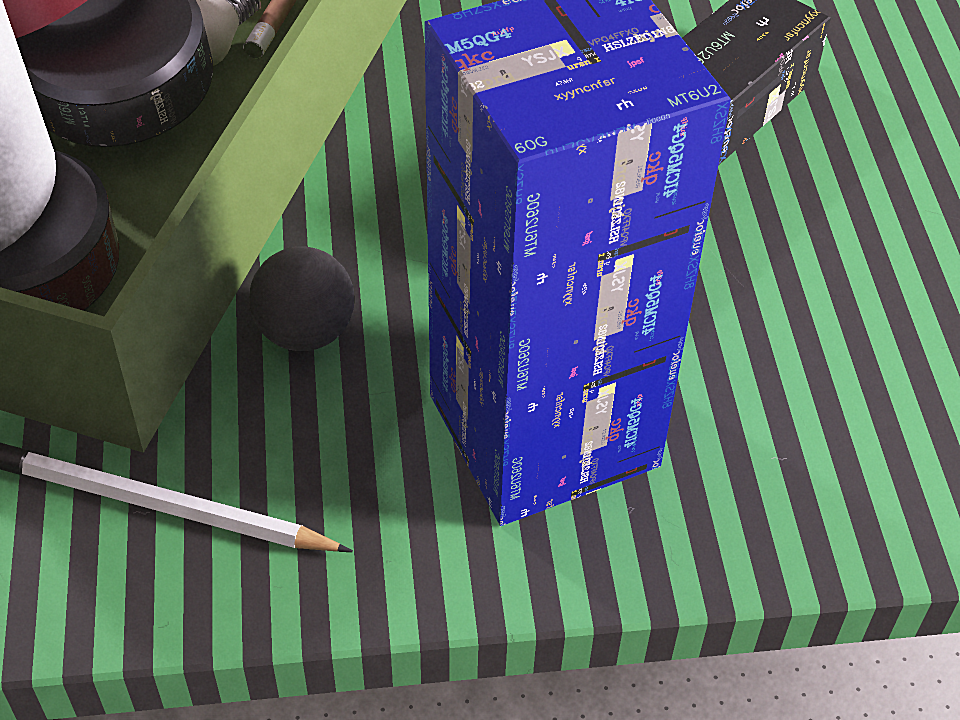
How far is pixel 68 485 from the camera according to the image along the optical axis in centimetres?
58.7

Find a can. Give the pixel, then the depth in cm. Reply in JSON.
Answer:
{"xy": [119, 69], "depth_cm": 65.7}

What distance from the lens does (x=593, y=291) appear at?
49.6cm

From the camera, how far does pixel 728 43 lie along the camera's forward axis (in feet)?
2.309

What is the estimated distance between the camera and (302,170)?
696 millimetres

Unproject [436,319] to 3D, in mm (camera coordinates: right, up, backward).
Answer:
(-16, 15, -574)

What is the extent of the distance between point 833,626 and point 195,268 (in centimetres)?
28.2

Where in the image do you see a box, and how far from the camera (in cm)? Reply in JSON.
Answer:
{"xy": [563, 238], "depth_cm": 46.9}

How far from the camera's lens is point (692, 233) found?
495 millimetres

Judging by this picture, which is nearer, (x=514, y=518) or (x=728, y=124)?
(x=514, y=518)

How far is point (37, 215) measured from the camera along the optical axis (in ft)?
2.044

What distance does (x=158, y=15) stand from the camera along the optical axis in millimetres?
674

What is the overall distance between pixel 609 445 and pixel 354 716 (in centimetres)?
67.9

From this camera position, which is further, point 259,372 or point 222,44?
point 222,44

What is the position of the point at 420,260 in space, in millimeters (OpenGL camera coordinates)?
(-26, 43, -669)

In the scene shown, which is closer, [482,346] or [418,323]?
[482,346]

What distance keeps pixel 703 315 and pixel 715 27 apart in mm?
148

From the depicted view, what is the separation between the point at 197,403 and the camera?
619 millimetres

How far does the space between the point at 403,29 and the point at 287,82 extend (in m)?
0.134
